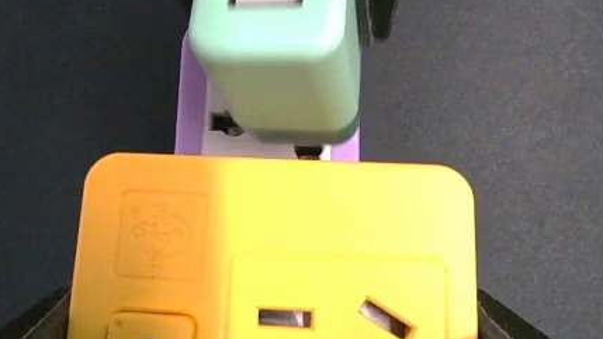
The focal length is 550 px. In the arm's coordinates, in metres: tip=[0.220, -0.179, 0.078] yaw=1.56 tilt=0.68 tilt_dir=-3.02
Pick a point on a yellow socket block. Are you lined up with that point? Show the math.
Yellow socket block: at (264, 310)
Going straight down, the gripper lands at: (269, 321)
Gap right in the picture: about 0.002 m
Gap up in the picture: about 0.004 m
Picture right, in the arm's axes = (cos(yaw), sin(yaw)) = (cos(1.56), sin(1.56)) = (0.011, 1.000)
Picture up, in the arm's axes = (-sin(yaw), cos(yaw)) = (-1.000, 0.011)
Move = gap right * picture right + gap up * picture up = 0.002 * (0.011, 1.000) + 0.004 * (-1.000, 0.011) = (-0.004, 0.002) m
Goal = tip + move = (0.220, -0.179) + (-0.004, 0.002) = (0.216, -0.177) m
Length of the move = sqrt((-0.004)^2 + 0.002^2) = 0.004 m
Lined up (within 0.02 m)? 0.004 < 0.02, so yes
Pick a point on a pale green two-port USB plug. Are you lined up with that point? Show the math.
Pale green two-port USB plug: at (276, 21)
Going straight down, the gripper lands at: (269, 321)
Gap right in the picture: about 0.003 m
Gap up in the picture: about 0.047 m
Picture right, in the arm's axes = (cos(yaw), sin(yaw)) = (cos(1.56), sin(1.56)) = (0.011, 1.000)
Picture up, in the arm's axes = (-sin(yaw), cos(yaw)) = (-1.000, 0.011)
Move = gap right * picture right + gap up * picture up = 0.003 * (0.011, 1.000) + 0.047 * (-1.000, 0.011) = (-0.047, 0.004) m
Goal = tip + move = (0.220, -0.179) + (-0.047, 0.004) = (0.173, -0.175) m
Length of the move = sqrt((-0.047)^2 + 0.004^2) = 0.047 m
Lined up (within 0.02 m)? 0.047 >= 0.02, so no
